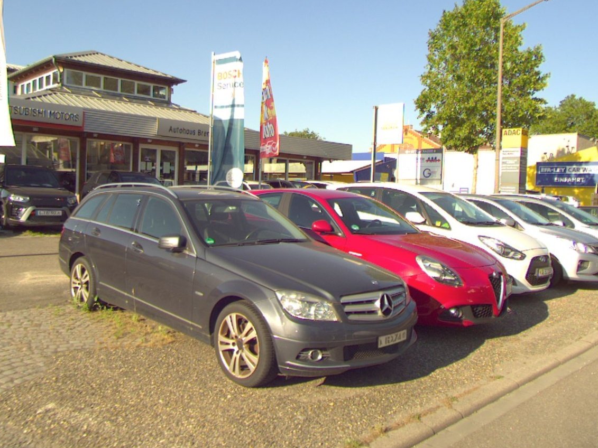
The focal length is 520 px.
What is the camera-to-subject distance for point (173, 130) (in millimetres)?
18679

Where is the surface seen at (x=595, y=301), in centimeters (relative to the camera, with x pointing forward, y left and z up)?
(813, -418, -105)

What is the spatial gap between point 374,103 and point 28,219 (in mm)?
16593

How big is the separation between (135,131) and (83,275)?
42.4 ft

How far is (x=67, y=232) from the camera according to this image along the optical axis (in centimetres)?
612

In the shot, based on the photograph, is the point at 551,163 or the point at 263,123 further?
the point at 551,163

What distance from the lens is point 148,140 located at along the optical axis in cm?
1948

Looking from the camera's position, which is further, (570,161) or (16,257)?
(570,161)

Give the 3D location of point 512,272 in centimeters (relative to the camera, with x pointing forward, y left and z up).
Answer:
(625, -236, -52)

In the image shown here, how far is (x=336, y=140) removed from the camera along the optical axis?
84.6 feet

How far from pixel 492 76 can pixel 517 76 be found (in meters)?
1.50

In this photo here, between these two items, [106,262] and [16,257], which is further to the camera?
[16,257]

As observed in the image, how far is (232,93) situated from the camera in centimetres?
1550

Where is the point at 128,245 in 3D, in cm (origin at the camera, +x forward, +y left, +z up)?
(506, 170, -21)

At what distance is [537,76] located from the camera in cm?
3578

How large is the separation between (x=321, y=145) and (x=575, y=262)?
55.0ft

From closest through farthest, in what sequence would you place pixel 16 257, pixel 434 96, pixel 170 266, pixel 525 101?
pixel 170 266 < pixel 16 257 < pixel 525 101 < pixel 434 96

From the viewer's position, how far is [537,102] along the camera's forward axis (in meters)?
34.8

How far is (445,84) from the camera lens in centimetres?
3798

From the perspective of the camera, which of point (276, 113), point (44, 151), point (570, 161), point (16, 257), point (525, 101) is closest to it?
point (16, 257)

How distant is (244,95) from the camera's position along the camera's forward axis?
50.9 feet

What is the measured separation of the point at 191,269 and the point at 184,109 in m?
22.6

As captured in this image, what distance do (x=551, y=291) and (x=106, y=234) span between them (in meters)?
6.87
